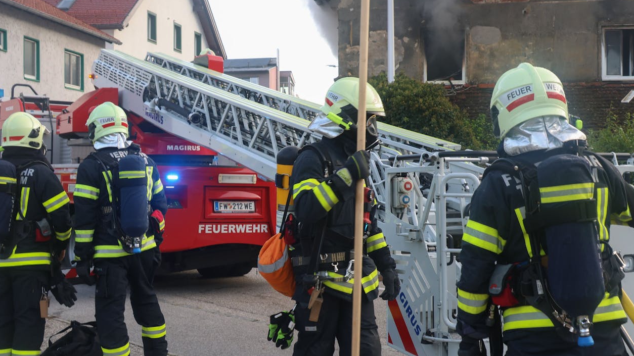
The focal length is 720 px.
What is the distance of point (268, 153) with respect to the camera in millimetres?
8315

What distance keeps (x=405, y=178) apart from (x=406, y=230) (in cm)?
36

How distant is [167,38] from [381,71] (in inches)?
682

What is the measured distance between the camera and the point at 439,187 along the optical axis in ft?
14.2

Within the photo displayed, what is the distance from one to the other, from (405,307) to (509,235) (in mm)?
2083

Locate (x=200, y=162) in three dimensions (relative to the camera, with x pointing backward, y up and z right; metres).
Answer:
(-9.69, 0.21, -1.56)

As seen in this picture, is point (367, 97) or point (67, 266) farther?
point (67, 266)

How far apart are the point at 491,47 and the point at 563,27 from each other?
177 centimetres

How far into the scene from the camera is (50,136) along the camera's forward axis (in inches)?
395

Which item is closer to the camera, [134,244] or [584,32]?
[134,244]

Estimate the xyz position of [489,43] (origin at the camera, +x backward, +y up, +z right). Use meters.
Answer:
(-17.42, 3.29, 4.22)

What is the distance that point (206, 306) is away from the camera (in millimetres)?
7659

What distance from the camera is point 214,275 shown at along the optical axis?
31.1ft

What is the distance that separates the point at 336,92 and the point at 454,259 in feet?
4.80

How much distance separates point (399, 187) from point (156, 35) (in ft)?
92.8

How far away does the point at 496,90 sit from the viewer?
2.85m

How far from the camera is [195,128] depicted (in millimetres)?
8852

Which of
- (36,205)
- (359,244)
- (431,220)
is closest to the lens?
(359,244)

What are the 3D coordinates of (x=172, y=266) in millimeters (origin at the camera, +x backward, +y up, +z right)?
(-8298, -1006, -1647)

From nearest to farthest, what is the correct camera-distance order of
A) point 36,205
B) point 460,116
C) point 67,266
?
point 36,205 < point 67,266 < point 460,116

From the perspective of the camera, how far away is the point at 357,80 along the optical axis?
150 inches

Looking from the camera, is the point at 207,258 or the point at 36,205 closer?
the point at 36,205

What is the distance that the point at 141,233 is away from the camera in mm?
4912
